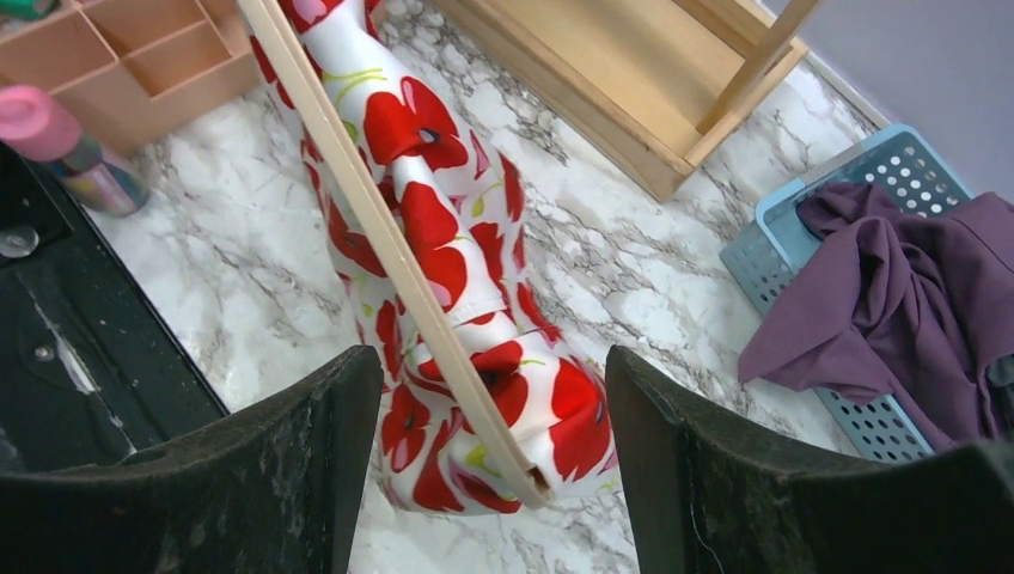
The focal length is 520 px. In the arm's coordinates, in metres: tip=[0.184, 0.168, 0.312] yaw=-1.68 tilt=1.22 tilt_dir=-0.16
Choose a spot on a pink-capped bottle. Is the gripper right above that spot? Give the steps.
Pink-capped bottle: pixel (43, 134)
Where the gripper would land: (480, 380)
Error right in the picture ≈ -0.284 m
Error up in the picture ≈ 0.184 m
Picture right, in the arm's axes = (cos(yaw), sin(yaw)) = (cos(-1.68), sin(-1.68)) = (-0.109, -0.994)
Picture up, in the arm's axes = (-sin(yaw), cos(yaw)) = (0.994, -0.109)
Move = error right × picture right + error up × picture up = -0.284 × (-0.109, -0.994) + 0.184 × (0.994, -0.109) = (0.214, 0.262) m
Target = tip + move = (0.184, 0.168) + (0.214, 0.262) = (0.398, 0.430) m
Distance to move = √(0.214² + 0.262²) = 0.338 m
Lined up (within 0.02 m)? 0.338 ≥ 0.02, so no
